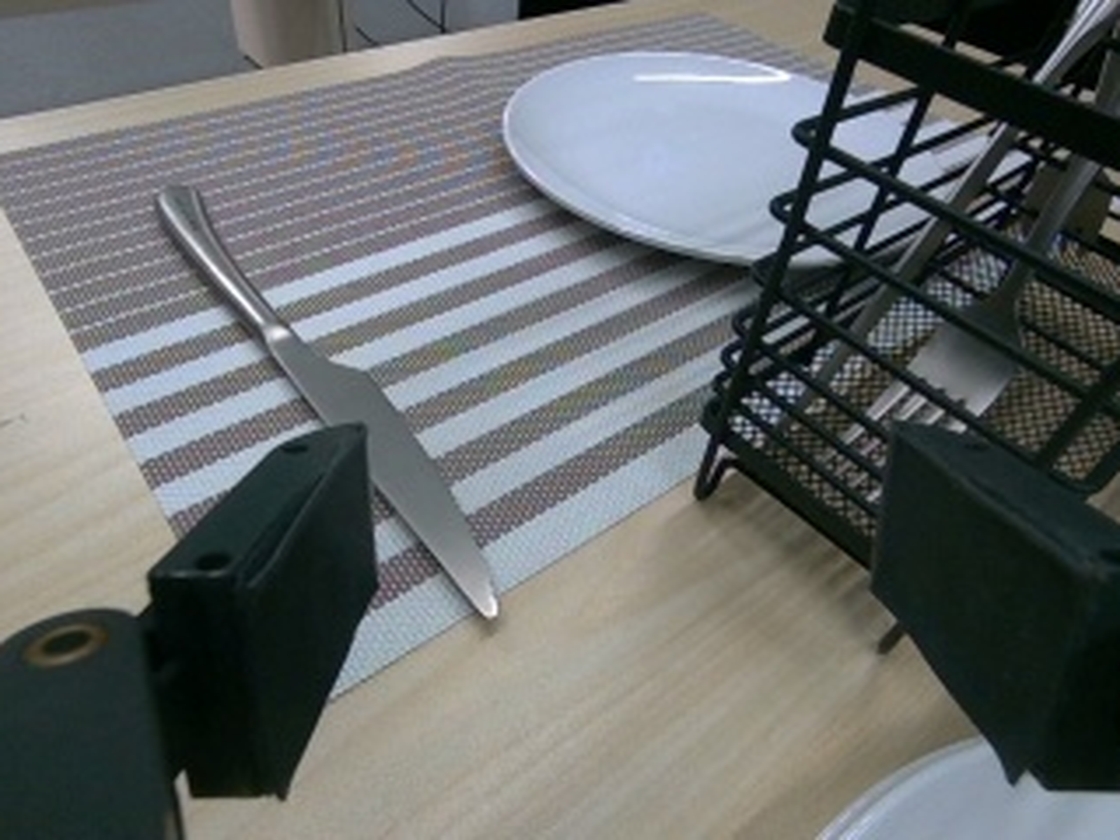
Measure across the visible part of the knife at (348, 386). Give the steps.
True size ≈ 2.0 cm
Opposite edges: (318, 411), (367, 371)
Size in the image = √((367 − 318)² + (411 − 371)²) = 63 px
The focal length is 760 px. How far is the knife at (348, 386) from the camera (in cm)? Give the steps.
Depth = focal length × true size / size in the image = 760 × 2.0 / 63 = 24.1 cm
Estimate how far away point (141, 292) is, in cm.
26.6
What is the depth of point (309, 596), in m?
0.078
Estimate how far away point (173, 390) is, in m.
0.235
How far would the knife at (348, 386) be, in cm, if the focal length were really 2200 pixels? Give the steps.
Depth = focal length × true size / size in the image = 2200 × 2.0 / 63 = 69.8 cm
